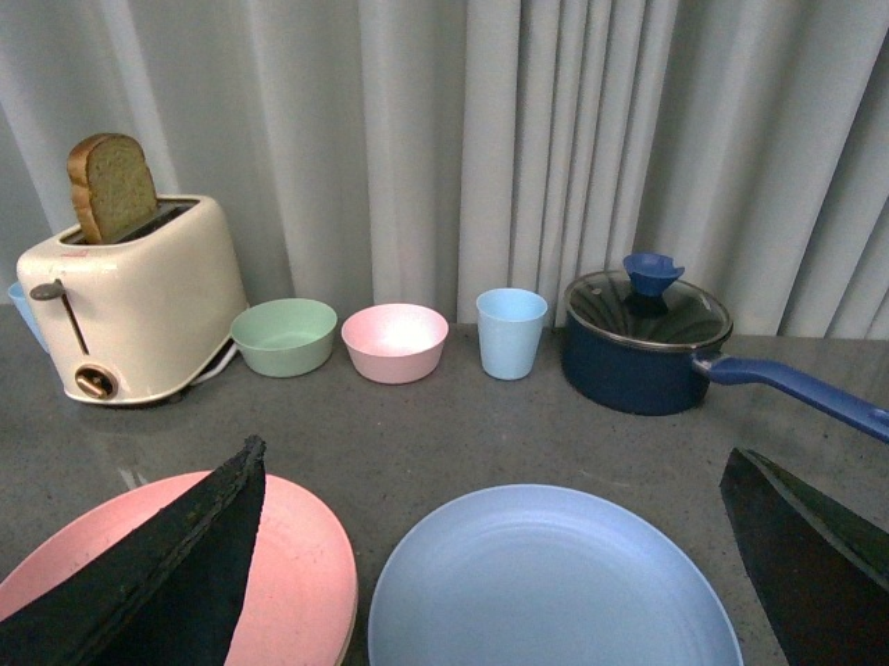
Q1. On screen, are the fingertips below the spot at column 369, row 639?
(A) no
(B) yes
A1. A

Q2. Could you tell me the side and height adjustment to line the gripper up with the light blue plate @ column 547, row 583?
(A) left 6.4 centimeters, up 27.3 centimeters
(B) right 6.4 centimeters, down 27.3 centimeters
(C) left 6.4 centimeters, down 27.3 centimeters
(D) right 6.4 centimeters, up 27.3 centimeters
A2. B

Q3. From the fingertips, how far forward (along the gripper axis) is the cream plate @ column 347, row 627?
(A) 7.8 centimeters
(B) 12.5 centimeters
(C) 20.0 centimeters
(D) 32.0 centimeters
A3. B

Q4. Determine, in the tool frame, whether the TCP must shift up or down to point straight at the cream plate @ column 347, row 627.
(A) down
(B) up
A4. A

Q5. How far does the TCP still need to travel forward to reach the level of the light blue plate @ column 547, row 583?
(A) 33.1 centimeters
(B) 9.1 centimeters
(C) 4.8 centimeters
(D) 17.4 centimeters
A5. D

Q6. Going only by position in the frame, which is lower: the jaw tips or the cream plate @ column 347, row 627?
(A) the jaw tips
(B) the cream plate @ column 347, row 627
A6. B

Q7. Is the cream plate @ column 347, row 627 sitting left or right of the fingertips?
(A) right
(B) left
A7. B

